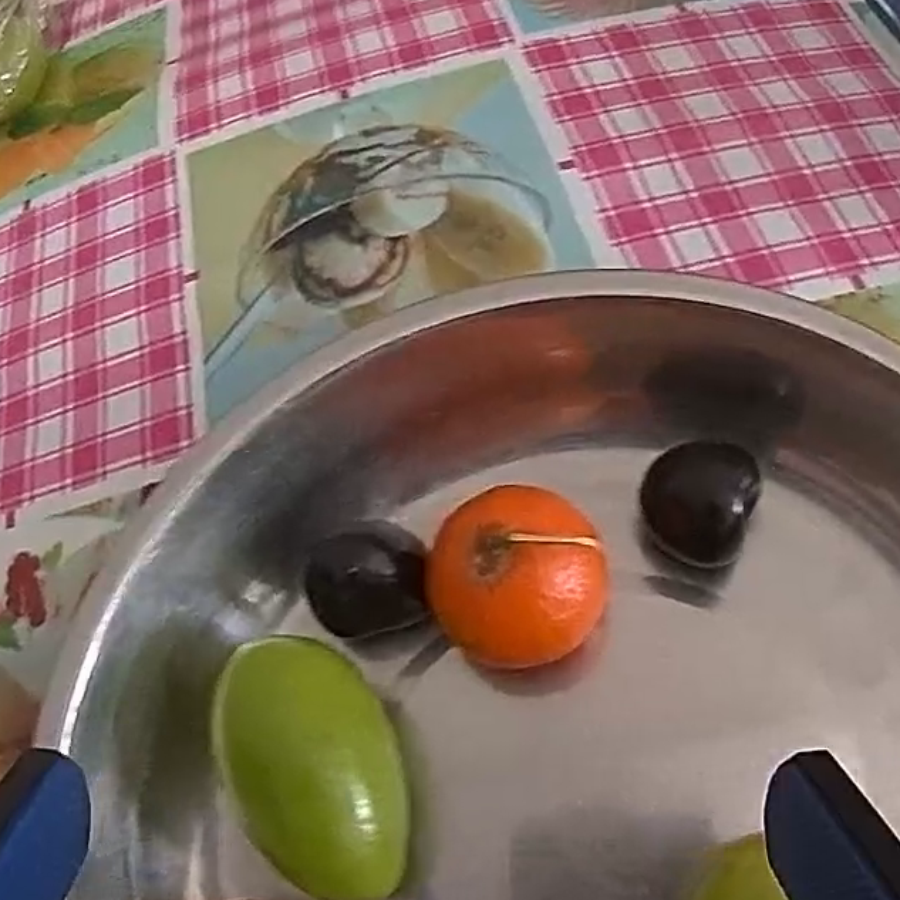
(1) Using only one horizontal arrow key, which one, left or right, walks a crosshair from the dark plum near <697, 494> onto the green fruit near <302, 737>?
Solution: left
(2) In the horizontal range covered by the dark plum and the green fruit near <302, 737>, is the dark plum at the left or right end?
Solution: right
